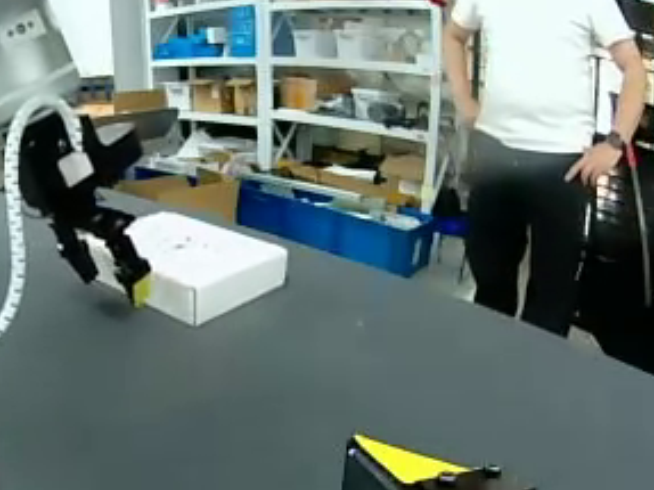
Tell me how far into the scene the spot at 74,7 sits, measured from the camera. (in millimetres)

3154 mm

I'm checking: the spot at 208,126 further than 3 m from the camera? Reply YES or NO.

YES

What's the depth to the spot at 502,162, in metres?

1.253 m

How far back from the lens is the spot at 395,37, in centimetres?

274.3 cm

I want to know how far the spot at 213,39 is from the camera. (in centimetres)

318.7 cm

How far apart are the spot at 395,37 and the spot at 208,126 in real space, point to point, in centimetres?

179.4 cm

